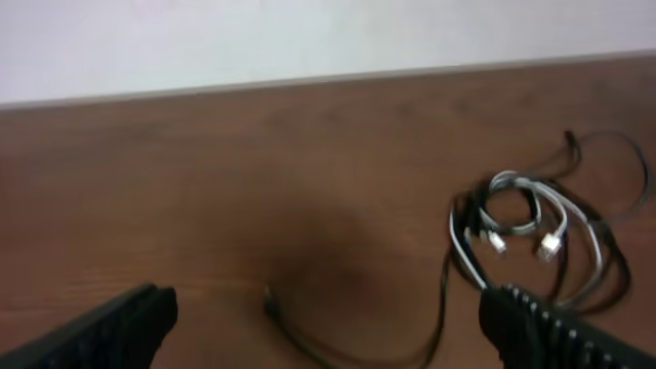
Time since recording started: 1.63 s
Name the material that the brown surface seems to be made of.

Wood or wood laminate

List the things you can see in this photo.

There are black and white cables on a brown surface, a pale area behind it, and two black gripper fingers.

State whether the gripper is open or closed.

The gripper is open, with a wide gap between its fingers.

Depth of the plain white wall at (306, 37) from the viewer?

about 50.6 cm

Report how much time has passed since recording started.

1.63 seconds have passed since recording started.

